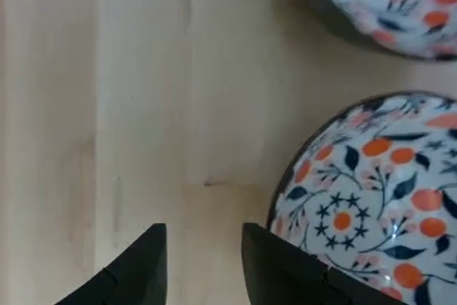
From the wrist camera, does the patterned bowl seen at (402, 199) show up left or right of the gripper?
Right
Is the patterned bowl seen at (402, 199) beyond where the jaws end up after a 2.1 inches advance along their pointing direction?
Yep
